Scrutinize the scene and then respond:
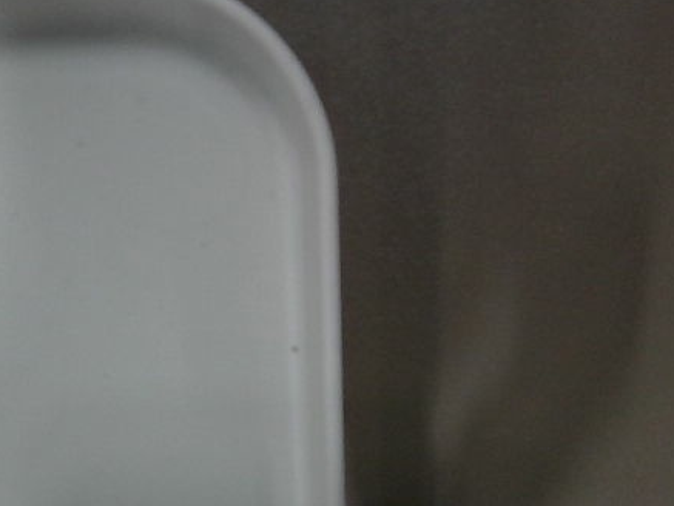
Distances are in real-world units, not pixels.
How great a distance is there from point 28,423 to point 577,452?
11.1 cm

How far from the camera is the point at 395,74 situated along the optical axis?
133mm

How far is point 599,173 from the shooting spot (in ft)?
0.459

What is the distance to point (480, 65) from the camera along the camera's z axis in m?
0.134

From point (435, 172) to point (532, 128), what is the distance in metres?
0.020

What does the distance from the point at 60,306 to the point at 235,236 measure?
36 mm

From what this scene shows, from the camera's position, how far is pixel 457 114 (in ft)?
0.444

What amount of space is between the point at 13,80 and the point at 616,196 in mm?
114

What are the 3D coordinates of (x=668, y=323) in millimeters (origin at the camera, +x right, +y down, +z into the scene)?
(66, 14, 146)

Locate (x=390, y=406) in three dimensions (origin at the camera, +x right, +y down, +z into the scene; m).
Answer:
(0.011, 0.031, 0.142)

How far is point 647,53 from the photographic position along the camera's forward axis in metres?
0.138

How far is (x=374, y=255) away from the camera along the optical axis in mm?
137

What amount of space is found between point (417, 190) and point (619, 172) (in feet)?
0.127

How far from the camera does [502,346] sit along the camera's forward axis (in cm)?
14.3

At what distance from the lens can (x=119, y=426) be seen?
137 mm

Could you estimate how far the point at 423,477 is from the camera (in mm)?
145

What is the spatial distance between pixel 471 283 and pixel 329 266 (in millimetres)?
28

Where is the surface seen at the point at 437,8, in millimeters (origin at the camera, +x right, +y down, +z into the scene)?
(18, -44, 132)
